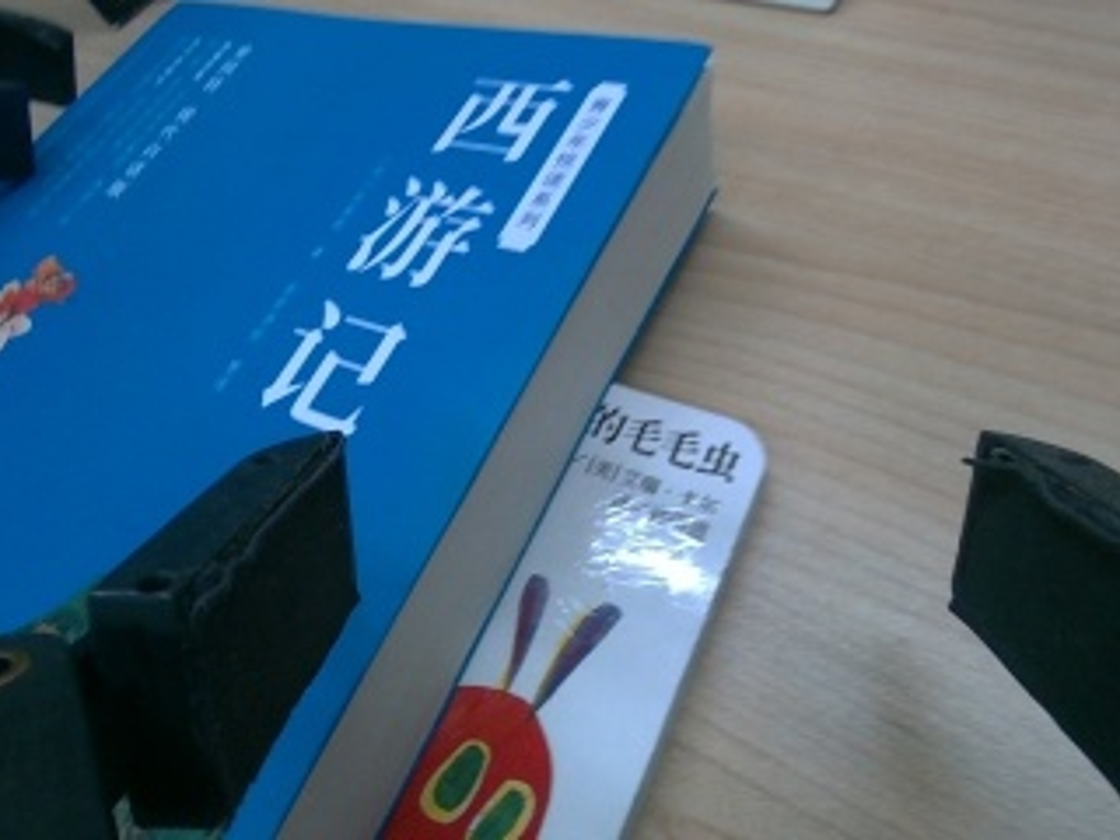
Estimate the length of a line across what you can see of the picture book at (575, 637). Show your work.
True size ≈ 3.6 cm
Opposite edges: (502, 600), (676, 689)
Apparent size = √((676 - 502)² + (689 - 600)²) = 195 px
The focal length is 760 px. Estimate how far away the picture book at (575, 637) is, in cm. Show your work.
Distance from the camera = focal length · true size / apparent size = 760 · 3.6 / 195 = 14.0 cm
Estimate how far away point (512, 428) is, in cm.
12.7
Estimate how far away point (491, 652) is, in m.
0.140
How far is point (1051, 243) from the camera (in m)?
0.169
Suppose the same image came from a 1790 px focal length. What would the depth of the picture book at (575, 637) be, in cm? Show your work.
Distance from the camera = focal length · true size / apparent size = 1790 · 3.6 / 195 = 33.0 cm
